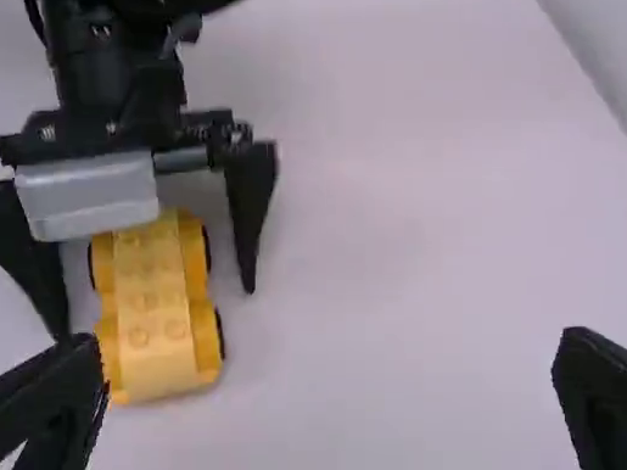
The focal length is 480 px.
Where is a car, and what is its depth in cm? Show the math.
Pixel: (151, 313)
Endpoints: (101, 315), (210, 296)
Size in pixels = sqrt((210 - 101)^2 + (315 - 296)^2) = 111 px
True size ≈ 5.4 cm
Distance = focal length * true size / size in pixels = 480 * 5.4 / 111 = 23.4 cm
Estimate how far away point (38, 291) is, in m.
0.221
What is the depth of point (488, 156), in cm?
36.7
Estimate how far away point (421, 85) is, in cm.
38.9
